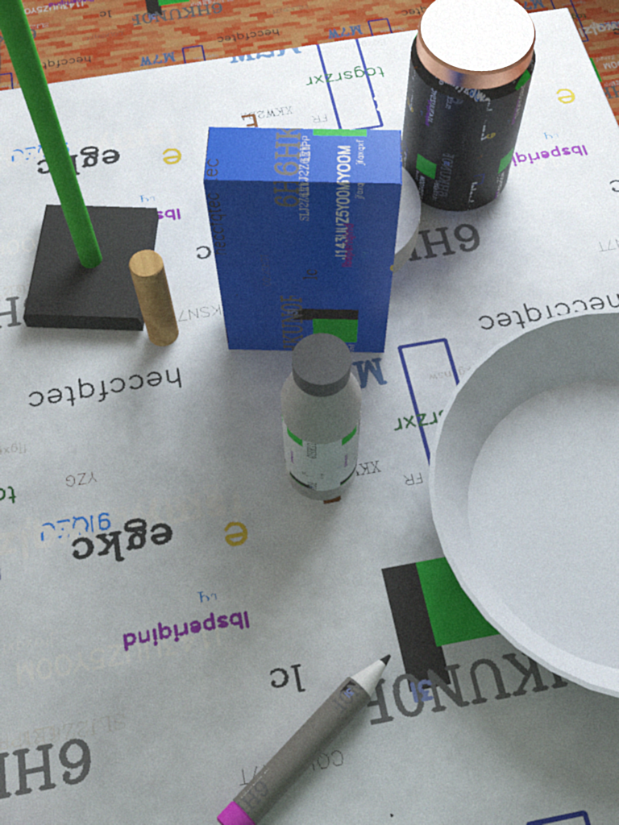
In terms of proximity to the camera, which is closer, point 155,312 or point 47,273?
point 155,312

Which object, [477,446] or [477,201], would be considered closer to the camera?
[477,446]

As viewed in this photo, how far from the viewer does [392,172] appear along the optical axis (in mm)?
535

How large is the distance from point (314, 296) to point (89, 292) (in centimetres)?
16.1

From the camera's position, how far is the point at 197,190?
744mm

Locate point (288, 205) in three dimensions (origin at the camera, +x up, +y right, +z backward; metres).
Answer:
(0.109, -0.011, -0.549)

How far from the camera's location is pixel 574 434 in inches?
25.48

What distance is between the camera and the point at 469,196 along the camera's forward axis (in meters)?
0.711

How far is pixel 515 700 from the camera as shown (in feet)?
1.893

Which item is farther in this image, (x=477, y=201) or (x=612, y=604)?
(x=477, y=201)

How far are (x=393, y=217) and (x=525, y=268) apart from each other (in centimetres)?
18.6

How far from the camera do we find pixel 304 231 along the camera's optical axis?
0.568 metres

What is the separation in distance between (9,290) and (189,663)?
11.28 inches

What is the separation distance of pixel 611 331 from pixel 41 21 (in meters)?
1.487

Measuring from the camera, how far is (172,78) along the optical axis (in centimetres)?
79.4

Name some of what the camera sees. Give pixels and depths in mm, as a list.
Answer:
- marker [303, 748]: 549 mm
- box [304, 233]: 569 mm

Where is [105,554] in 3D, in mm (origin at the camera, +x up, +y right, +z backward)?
(-84, -121, -618)

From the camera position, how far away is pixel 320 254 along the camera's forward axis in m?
0.586
